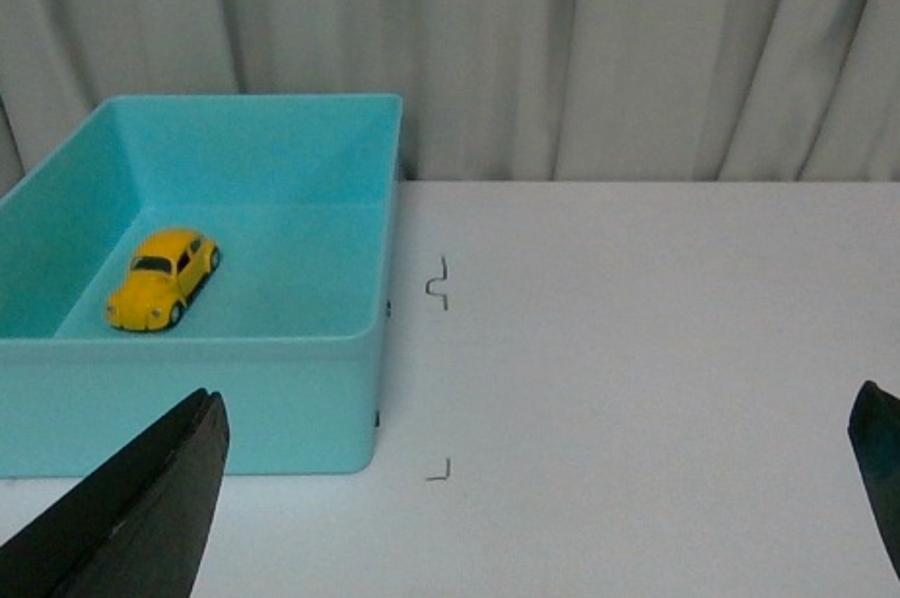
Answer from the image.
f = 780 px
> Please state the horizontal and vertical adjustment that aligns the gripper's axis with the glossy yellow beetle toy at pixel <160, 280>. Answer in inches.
7.8 in left; 8.1 in down.
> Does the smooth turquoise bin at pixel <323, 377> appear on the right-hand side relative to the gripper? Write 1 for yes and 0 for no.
0
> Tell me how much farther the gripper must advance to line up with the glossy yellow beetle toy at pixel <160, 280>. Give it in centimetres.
Around 33.9 cm.
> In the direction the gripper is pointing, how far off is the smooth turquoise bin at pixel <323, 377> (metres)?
Around 0.201 m.
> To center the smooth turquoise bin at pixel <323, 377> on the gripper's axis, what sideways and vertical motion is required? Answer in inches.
2.8 in left; 6.6 in down.
